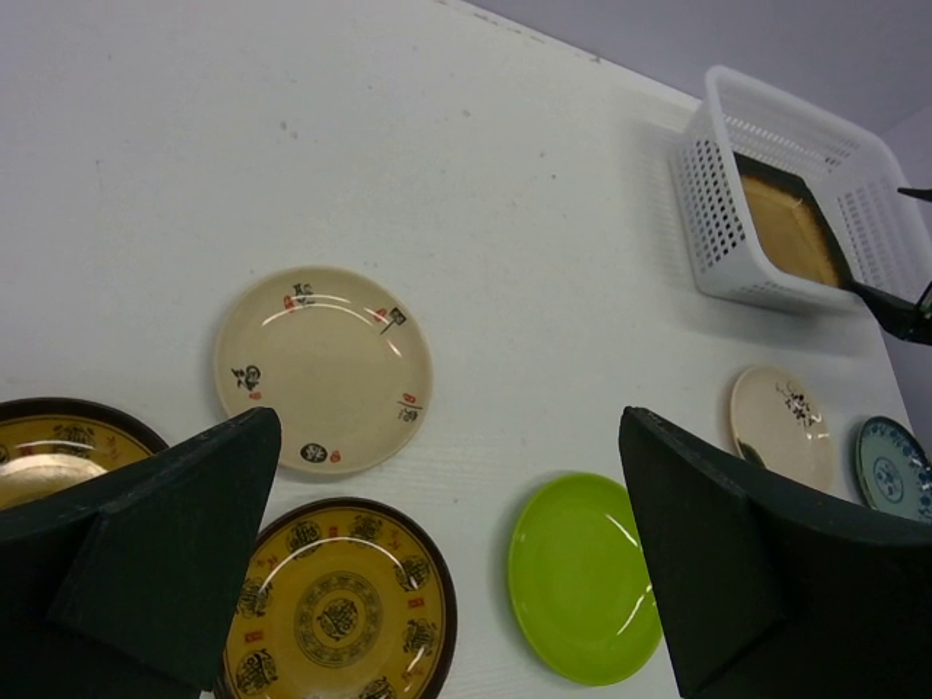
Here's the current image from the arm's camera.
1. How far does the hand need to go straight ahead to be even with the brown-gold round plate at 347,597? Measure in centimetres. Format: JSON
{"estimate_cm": 2.6}
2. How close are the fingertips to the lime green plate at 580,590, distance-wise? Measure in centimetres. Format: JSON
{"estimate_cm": 33.4}
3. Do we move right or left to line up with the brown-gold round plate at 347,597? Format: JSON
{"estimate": "left"}
